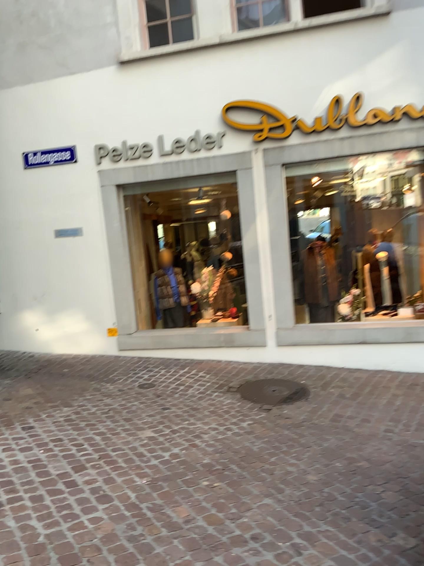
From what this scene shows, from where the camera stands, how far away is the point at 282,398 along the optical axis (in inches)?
178

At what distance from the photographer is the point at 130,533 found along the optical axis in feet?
7.64

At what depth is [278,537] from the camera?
7.64 ft

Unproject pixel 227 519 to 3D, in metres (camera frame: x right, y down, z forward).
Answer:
(0.08, 1.25, 2.46)

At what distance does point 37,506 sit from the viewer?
2.53m

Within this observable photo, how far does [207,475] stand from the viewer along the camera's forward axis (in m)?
2.94

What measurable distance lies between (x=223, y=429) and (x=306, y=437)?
0.66 m

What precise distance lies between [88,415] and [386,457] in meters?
2.35

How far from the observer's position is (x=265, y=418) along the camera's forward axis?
401cm

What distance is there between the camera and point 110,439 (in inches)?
136

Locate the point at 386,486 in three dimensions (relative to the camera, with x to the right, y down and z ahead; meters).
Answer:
(1.05, 1.24, 2.85)

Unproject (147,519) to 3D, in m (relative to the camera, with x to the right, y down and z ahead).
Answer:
(-0.34, 1.24, 2.44)

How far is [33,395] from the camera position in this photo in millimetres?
4426

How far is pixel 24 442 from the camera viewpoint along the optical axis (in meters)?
3.35
